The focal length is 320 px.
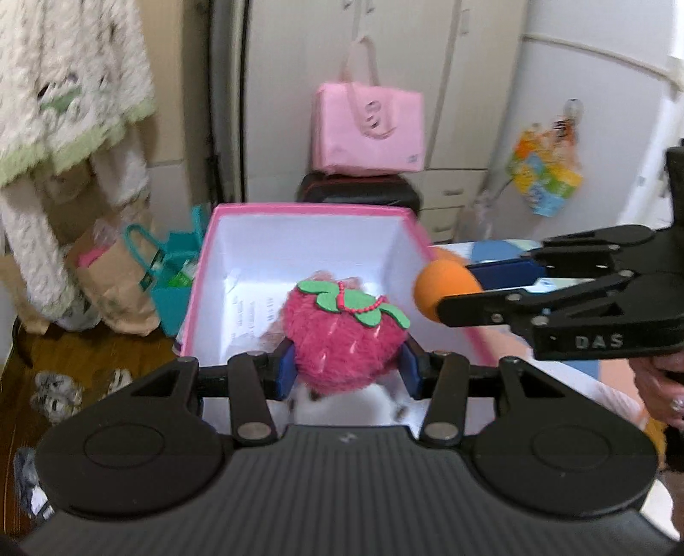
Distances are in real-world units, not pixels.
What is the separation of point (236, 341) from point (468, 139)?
1.178 meters

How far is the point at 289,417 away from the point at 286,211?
196mm

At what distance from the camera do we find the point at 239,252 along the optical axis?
334 millimetres

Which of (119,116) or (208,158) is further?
(208,158)

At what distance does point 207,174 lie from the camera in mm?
1138

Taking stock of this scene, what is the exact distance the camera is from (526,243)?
551 mm

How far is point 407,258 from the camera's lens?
33.7 centimetres

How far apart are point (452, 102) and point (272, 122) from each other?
2.113 feet

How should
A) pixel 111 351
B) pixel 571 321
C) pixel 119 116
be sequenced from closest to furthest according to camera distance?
pixel 571 321 < pixel 119 116 < pixel 111 351

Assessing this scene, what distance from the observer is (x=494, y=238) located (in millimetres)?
1312

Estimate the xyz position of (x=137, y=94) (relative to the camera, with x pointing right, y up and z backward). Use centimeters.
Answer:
(-54.4, 44.1, -61.3)

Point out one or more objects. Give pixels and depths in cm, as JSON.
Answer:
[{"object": "plush strawberry", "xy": [342, 329], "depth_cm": 13.5}, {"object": "open pink box", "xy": [308, 209], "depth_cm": 32.1}]

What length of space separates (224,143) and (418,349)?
116.8cm

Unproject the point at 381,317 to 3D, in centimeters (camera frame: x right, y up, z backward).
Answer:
(1.6, -2.4, -14.4)

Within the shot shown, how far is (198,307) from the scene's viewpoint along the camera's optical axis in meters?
0.213

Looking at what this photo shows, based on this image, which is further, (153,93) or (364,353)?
(153,93)

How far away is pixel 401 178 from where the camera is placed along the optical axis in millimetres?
987

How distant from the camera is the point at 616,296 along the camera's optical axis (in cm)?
10.2
